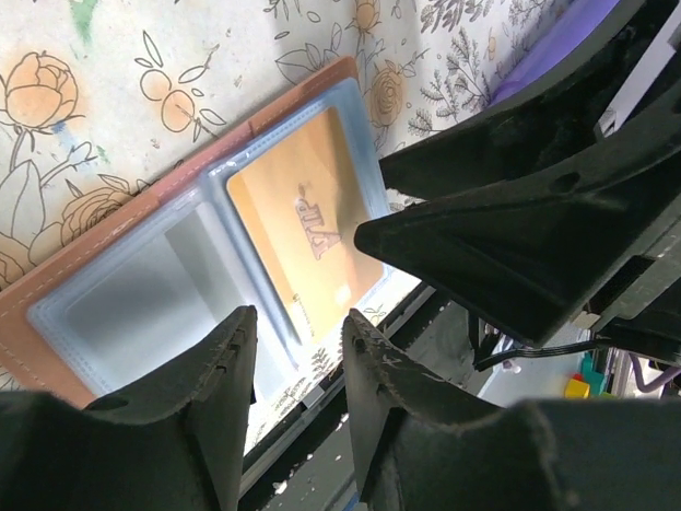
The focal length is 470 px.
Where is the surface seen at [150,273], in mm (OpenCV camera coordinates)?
(-58, 5, 139)

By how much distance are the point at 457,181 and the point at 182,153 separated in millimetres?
126

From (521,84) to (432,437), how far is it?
308 millimetres

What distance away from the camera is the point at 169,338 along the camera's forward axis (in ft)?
0.488

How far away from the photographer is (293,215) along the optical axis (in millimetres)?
175

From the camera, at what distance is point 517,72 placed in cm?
31.3

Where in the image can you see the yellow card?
[302, 221]

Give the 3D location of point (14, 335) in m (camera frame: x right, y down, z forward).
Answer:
(-0.083, 0.020, 0.113)

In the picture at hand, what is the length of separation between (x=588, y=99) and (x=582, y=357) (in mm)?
684

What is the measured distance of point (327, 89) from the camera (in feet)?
0.611

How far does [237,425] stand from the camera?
0.103 metres

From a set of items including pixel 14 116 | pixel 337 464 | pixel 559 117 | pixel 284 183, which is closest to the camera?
pixel 14 116

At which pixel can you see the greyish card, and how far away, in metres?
(133, 288), 0.136 metres

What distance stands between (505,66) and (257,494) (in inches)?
11.82

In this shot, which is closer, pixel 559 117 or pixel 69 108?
pixel 69 108

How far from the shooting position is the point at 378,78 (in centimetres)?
21.7

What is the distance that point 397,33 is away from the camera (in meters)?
0.221

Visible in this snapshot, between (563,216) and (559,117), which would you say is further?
(559,117)

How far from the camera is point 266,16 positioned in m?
0.160
